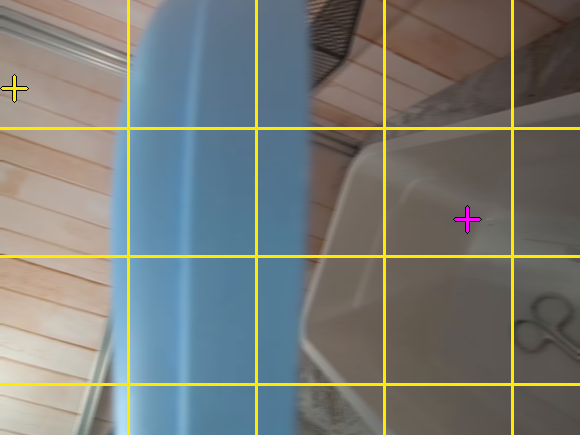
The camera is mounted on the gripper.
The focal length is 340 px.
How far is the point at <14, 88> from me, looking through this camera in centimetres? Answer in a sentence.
It's about 61.0cm away.
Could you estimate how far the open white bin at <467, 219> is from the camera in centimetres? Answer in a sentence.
The open white bin at <467, 219> sits about 47.8cm away.
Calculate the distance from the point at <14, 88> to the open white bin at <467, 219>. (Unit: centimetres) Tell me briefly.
~84.6cm
